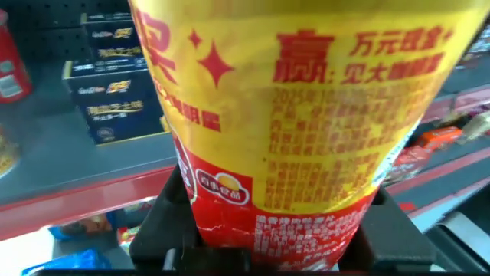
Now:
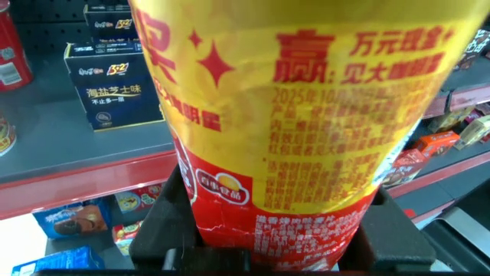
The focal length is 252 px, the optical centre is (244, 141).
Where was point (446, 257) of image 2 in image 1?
[446, 262]
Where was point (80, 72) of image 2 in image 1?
[81, 91]
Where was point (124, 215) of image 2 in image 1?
[128, 215]
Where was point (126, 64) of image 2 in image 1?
[128, 81]
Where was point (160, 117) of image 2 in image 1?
[162, 130]
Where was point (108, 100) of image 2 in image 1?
[109, 116]
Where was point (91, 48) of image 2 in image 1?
[91, 66]
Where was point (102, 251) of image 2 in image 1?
[107, 251]
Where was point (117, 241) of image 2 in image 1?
[122, 243]
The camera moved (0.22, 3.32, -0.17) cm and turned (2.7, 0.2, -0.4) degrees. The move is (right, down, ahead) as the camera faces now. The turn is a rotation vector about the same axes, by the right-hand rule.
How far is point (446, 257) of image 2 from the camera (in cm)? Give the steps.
Same point in image 1: (446, 262)
Lens distortion: small
Corrected for the turn = (446, 262) rotated by (-2.7, -0.2, 0.4) degrees = (449, 278)
Shift in y = 278 − 257 = 21 px
Pixels from centre = 278 − 141 = 137 px
Depth = (focal length × move down − pixels from centre × move ahead) / shift = (252 × 3.32 − 137 × (-0.17)) / 21 = (836.64 − (-23.29)) / 21 = 859.93 / 21 = 40.9 cm
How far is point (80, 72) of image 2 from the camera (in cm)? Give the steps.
Same point in image 1: (81, 91)
Lens distortion: small
Corrected for the turn = (81, 91) rotated by (-2.7, -0.2, 0.4) degrees = (81, 102)
Shift in y = 102 − 72 = 30 px
Pixels from centre = 102 − 141 = -39 px
Depth = (focal length × move down − pixels from centre × move ahead) / shift = (252 × 3.32 − (-39) × (-0.17)) / 30 = (836.64 − 6.63) / 30 = 830.01 / 30 = 27.7 cm
